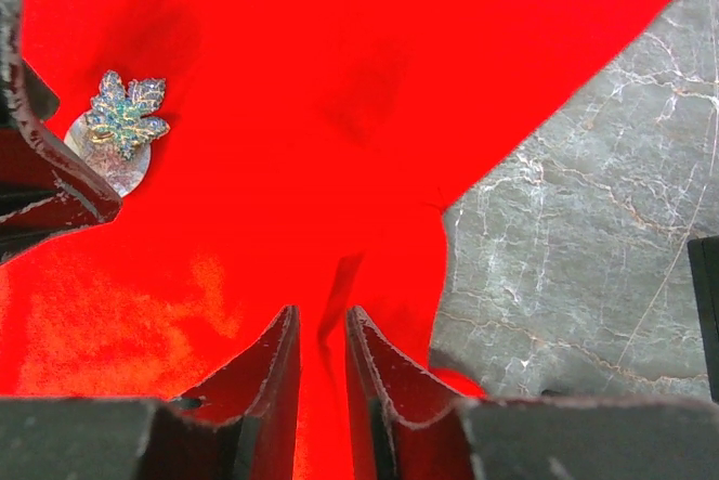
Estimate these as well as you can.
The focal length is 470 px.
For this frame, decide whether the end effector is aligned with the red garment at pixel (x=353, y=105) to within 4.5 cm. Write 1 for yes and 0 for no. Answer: 1
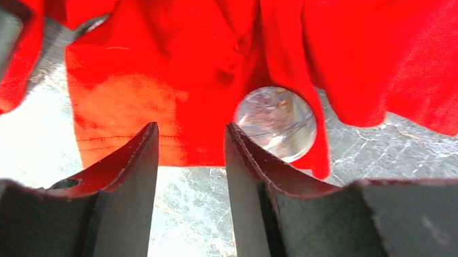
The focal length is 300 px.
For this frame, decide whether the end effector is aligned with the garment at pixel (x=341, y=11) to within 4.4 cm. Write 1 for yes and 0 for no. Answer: 0
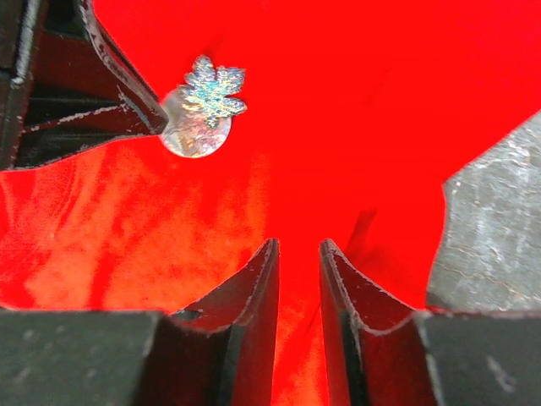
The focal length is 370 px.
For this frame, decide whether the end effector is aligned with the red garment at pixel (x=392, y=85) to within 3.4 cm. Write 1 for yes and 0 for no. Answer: 0
